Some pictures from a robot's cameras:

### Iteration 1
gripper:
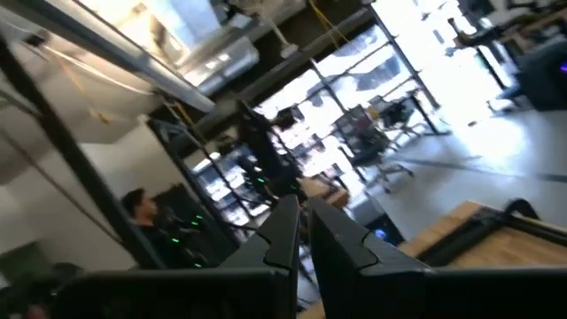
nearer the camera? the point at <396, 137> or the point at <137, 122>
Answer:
The point at <137, 122>.
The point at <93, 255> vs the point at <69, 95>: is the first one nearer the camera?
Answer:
No.
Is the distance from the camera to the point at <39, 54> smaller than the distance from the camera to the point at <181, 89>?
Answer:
Yes.

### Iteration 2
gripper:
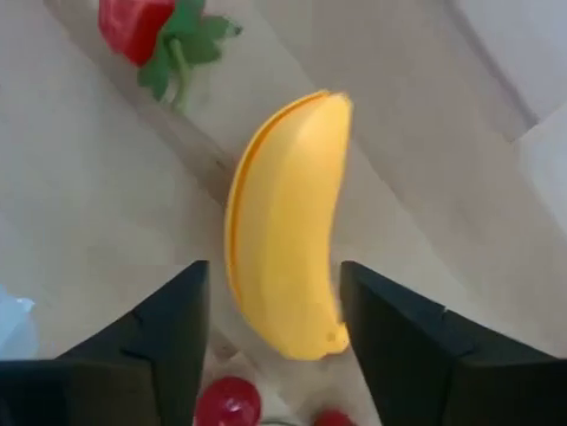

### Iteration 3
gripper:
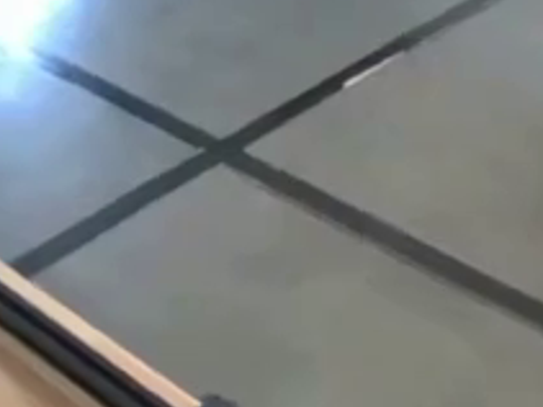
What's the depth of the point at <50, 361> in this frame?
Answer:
0.6 metres.
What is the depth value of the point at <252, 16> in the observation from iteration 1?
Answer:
3.6 metres.

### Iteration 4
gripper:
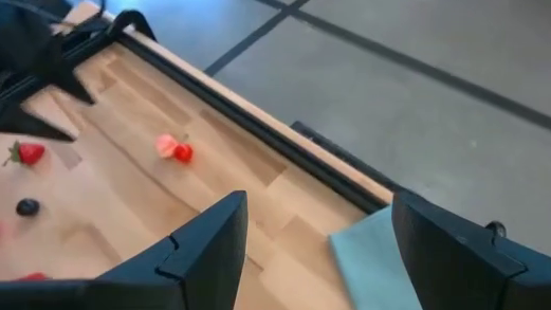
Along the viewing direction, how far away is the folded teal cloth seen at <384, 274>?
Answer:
0.4 metres.
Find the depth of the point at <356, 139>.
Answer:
1.5 metres.
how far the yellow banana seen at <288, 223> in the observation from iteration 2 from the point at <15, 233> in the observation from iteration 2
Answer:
0.1 metres.
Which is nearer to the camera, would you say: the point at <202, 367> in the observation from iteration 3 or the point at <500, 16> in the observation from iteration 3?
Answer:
The point at <202, 367> in the observation from iteration 3.
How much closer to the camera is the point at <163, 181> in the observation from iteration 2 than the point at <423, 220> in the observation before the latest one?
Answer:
1.9 metres.
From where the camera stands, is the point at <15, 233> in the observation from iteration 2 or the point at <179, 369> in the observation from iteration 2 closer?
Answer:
The point at <179, 369> in the observation from iteration 2.
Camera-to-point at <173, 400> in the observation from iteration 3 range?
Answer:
0.5 metres.
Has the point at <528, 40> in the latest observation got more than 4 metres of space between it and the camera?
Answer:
No.
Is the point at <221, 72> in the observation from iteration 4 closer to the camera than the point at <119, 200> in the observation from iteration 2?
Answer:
No.
